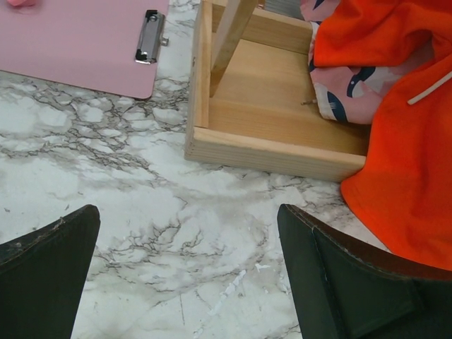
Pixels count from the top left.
| range to the shorts at x=439, y=141 | 36.3 cm |
| lateral correction for the shorts at x=439, y=141 | right |
